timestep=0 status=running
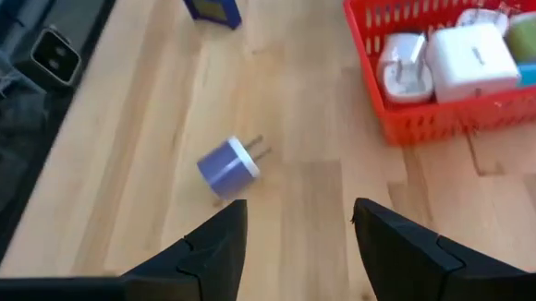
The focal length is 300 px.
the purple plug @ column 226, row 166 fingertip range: 11.0 cm
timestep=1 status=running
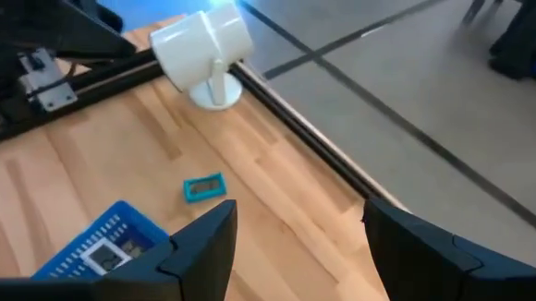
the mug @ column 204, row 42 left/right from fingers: 13.0 cm to the left
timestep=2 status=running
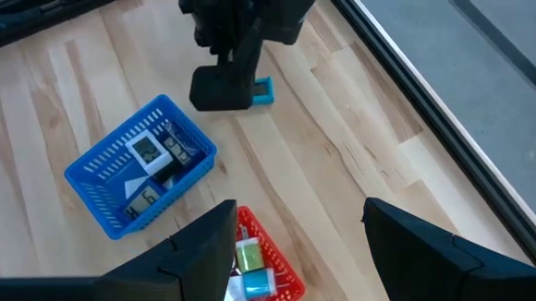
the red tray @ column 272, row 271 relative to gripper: 1.9 cm to the left, 17.2 cm down and 17.7 cm forward
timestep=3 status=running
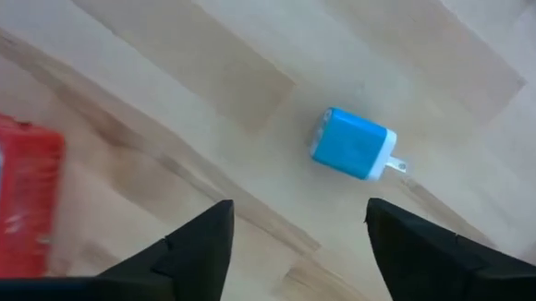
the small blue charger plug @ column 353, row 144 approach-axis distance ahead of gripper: 6.7 cm
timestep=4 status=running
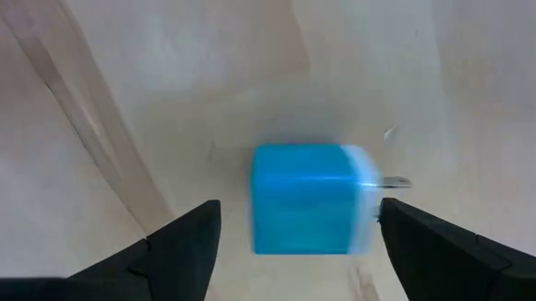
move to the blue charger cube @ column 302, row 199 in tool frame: 0.3 cm to the left, 1.2 cm up and 1.0 cm back
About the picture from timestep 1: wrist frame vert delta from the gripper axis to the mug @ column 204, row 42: 7.4 cm up
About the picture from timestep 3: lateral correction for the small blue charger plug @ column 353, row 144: right
